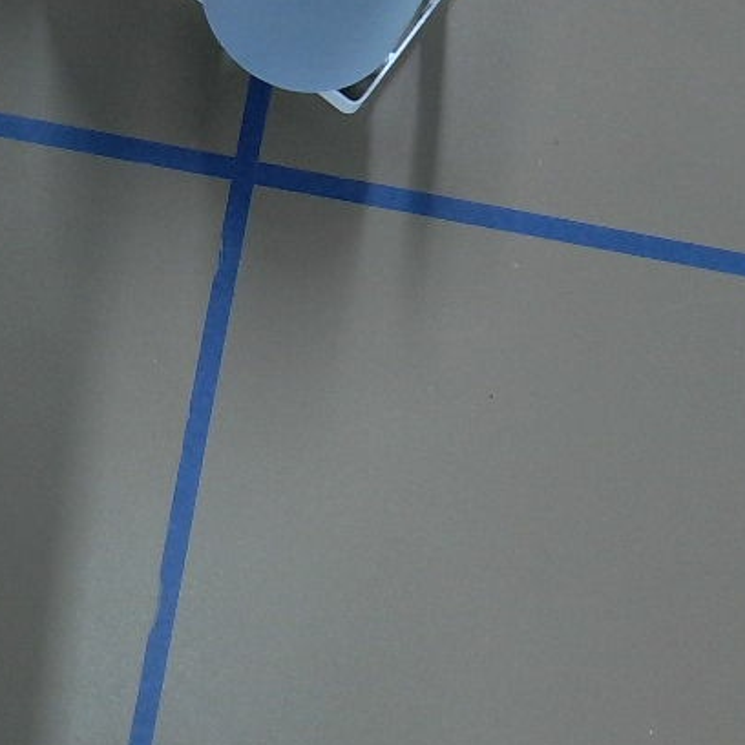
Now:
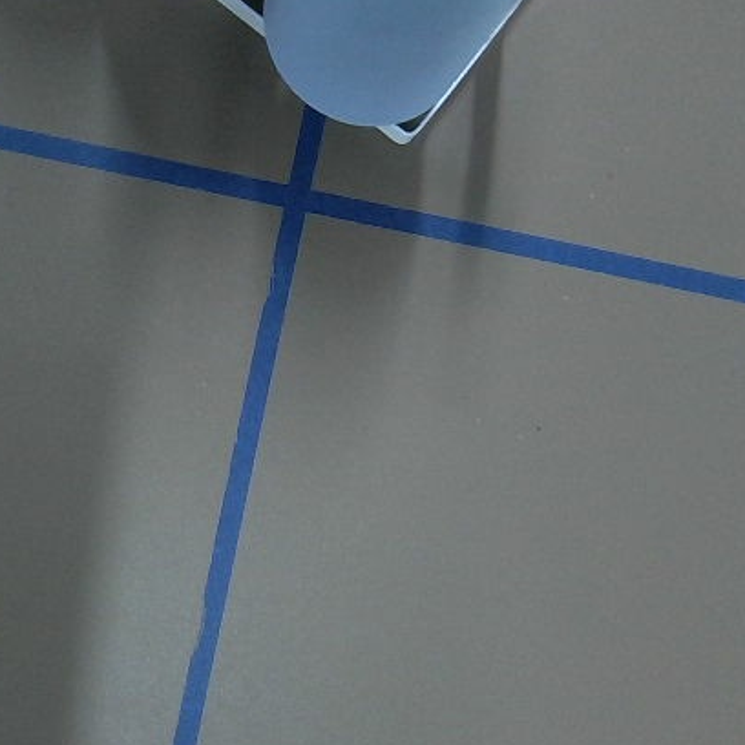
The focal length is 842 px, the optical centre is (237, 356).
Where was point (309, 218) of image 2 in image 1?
[257, 190]
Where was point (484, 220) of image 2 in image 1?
[433, 189]
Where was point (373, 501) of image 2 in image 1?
[328, 473]
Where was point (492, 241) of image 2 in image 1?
[441, 210]
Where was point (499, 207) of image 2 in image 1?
[447, 175]
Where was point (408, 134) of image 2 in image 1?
[352, 102]
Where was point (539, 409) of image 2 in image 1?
[492, 377]
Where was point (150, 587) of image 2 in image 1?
[106, 565]
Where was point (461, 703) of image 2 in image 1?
[420, 673]
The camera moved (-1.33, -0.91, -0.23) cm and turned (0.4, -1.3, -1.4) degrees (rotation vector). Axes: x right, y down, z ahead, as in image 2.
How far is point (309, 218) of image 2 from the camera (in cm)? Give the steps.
Same point in image 1: (257, 190)
Lens distortion: small
With the camera's turn undone = (257, 190) rotated by (-0.4, 1.3, 1.4) degrees = (280, 197)
Parallax in x = 280 - 309 = -29 px
Pixels from centre = 280 - 237 = 43 px
Depth = (focal length · move right - pixels from centre · move ahead) / parallax = (842 · (-1.33) - 43 · (-0.23)) / (-29) = (-1119.86 - (-9.89)) / (-29) = -1109.97 / (-29) = 38.3 cm
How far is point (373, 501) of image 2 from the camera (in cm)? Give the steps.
Same point in image 1: (328, 473)
Lens distortion: small
With the camera's turn undone = (328, 473) rotated by (-0.4, 1.3, 1.4) degrees = (345, 482)
Parallax in x = 345 - 373 = -28 px
Pixels from centre = 345 - 237 = 108 px
Depth = (focal length · move right - pixels from centre · move ahead) / parallax = (842 · (-1.33) - 108 · (-0.23)) / (-28) = (-1119.86 - (-24.84)) / (-28) = -1095.02 / (-28) = 39.1 cm
